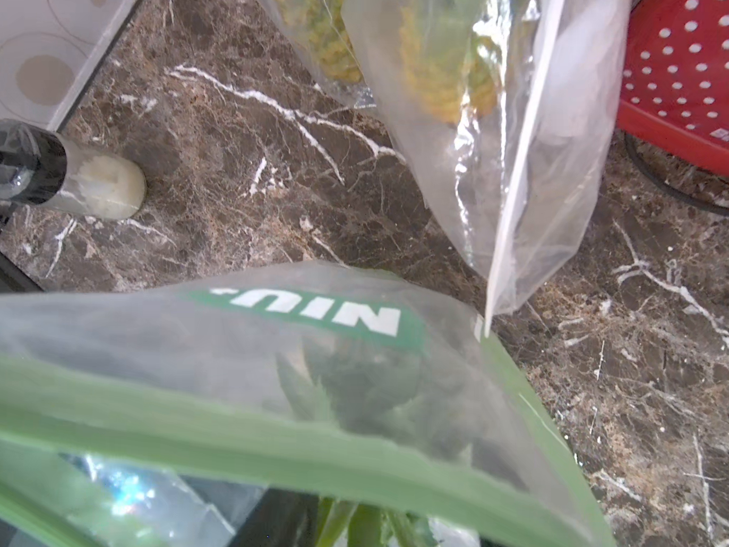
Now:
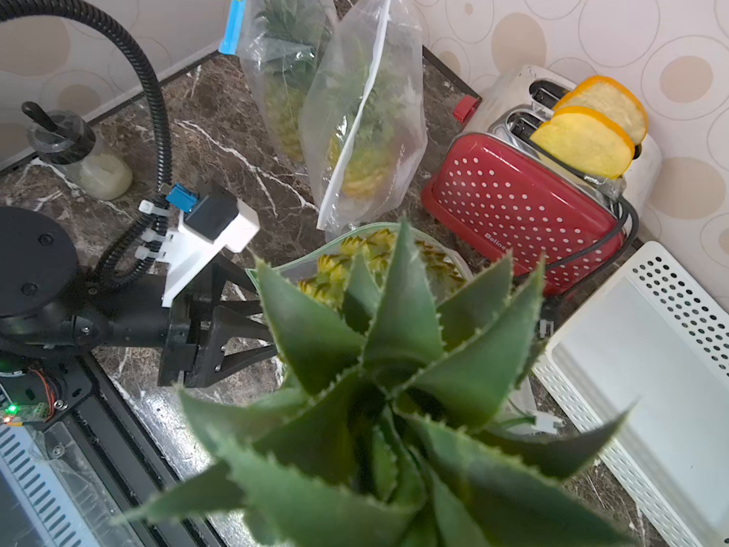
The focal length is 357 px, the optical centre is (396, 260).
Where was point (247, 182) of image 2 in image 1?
[289, 139]
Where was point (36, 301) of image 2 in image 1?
out of view
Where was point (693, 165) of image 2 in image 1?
out of view
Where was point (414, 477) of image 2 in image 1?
moved
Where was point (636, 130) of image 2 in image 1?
out of view
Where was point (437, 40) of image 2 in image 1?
out of view
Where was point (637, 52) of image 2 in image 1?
out of view
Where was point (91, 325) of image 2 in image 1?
out of view
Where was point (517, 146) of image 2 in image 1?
out of view
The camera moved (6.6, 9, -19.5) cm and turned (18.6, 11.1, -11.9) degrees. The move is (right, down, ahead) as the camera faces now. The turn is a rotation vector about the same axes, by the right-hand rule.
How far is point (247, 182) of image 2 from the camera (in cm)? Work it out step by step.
Same point in image 1: (289, 139)
Lens distortion: small, but non-square pixels can throw off triangulation
Estimated depth ≈ 57.1 cm
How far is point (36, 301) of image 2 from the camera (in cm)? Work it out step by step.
Same point in image 1: out of view, so can't triangulate
Estimated depth ≈ 19.4 cm
